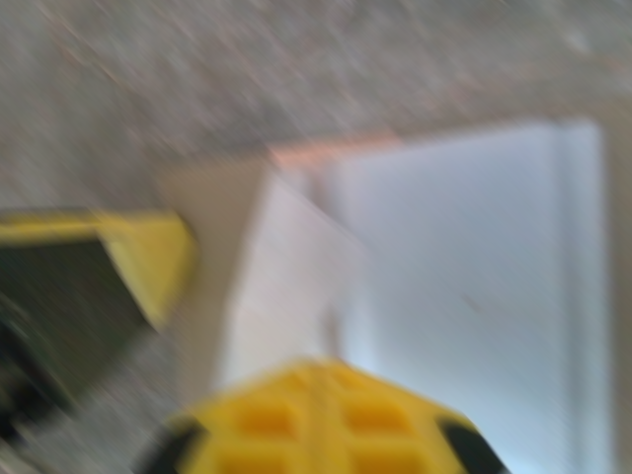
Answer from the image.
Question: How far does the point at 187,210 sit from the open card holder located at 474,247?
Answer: 11.1 cm

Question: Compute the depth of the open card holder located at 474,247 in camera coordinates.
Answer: 11.1 cm

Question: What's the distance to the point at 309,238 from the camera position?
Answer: 13.2 cm

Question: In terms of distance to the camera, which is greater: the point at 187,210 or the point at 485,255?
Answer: the point at 187,210

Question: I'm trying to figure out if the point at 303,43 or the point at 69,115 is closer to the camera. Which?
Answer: the point at 303,43

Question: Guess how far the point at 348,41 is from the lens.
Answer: 11.7 cm

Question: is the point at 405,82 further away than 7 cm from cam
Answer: yes

